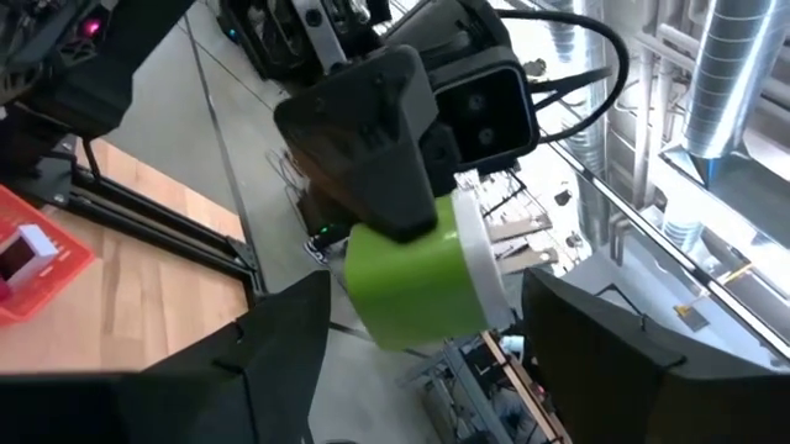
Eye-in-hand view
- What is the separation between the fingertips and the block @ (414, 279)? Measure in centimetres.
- 1.1 centimetres.
